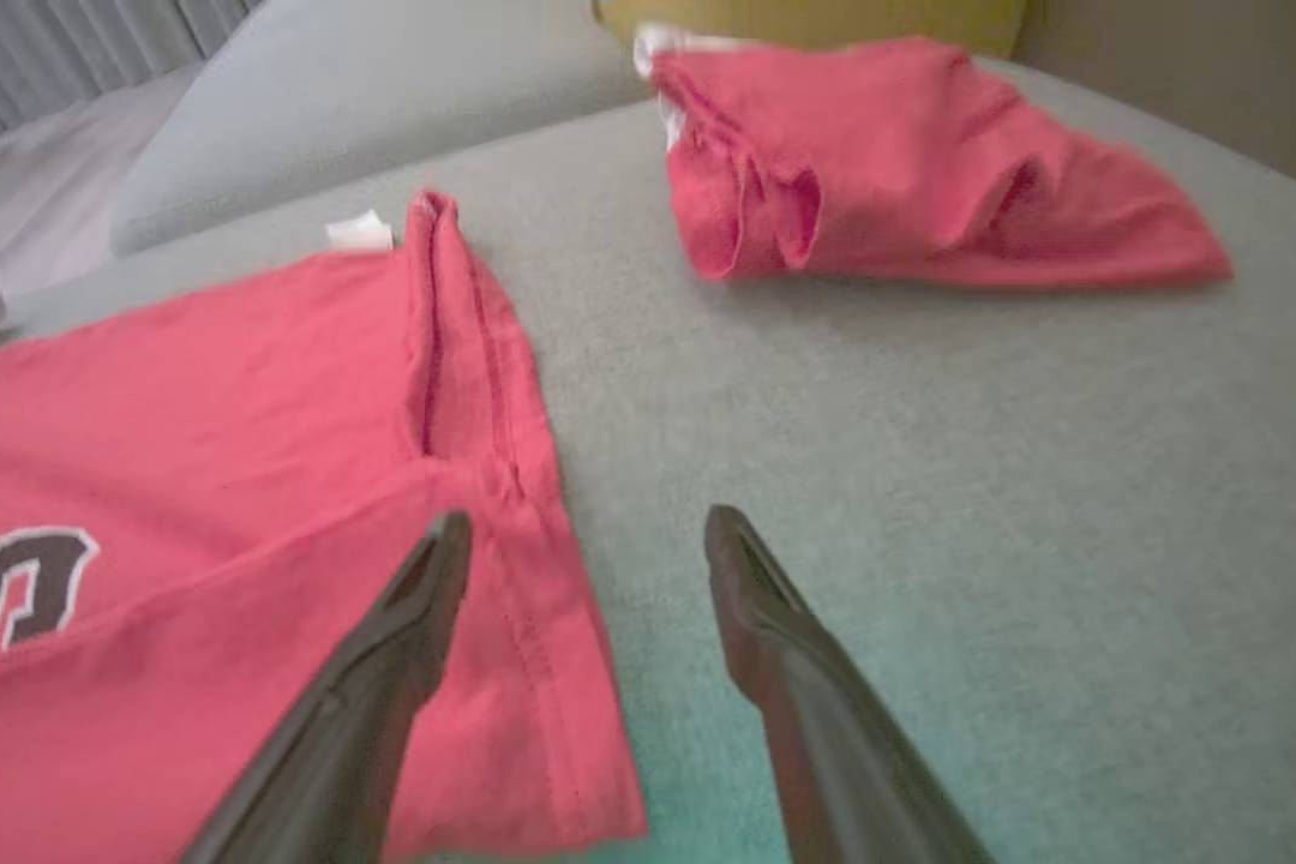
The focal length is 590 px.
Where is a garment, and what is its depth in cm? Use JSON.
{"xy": [869, 163], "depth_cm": 17.4}
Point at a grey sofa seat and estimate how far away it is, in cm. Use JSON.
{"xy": [352, 85], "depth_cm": 56.1}
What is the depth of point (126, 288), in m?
0.30
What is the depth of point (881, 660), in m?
0.13
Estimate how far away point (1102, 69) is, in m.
0.46
